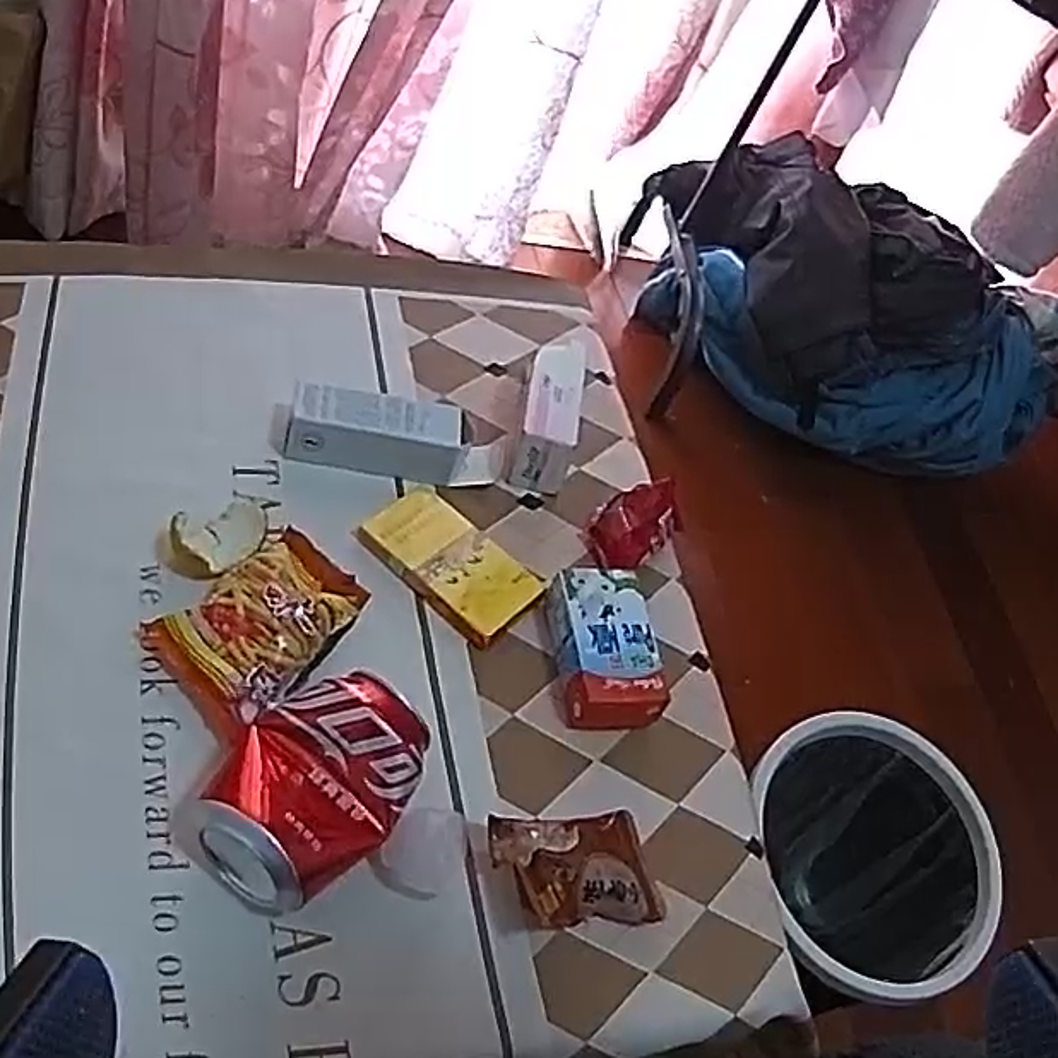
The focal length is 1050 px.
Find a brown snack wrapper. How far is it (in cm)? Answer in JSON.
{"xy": [577, 868], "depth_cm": 50.1}
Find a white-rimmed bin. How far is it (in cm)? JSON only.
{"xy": [875, 868], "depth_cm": 94.8}
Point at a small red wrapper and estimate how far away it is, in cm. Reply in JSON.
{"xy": [630, 521], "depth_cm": 63.6}
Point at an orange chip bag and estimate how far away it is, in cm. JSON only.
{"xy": [267, 618], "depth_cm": 53.4}
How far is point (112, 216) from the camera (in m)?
1.283
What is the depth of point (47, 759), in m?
0.469
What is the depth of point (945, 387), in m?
1.380
